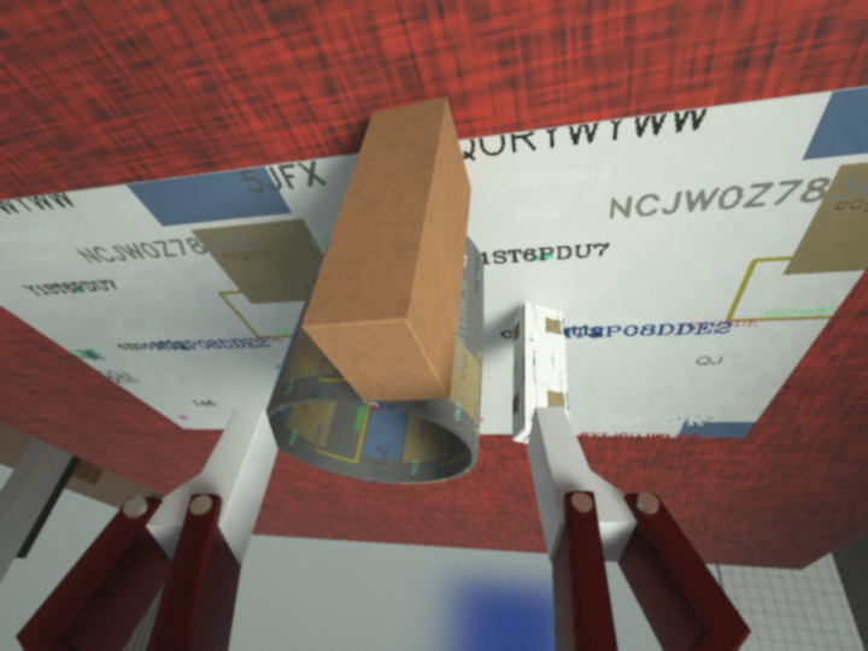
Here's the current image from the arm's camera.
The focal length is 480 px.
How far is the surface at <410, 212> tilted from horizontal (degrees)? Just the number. 90
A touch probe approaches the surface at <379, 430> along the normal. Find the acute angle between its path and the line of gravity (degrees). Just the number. 90
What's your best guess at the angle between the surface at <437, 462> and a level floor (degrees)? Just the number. 90
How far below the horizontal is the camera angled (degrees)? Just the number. 35
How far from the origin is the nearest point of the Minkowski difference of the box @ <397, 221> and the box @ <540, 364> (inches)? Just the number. 4
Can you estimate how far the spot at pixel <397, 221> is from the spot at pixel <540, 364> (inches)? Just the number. 6
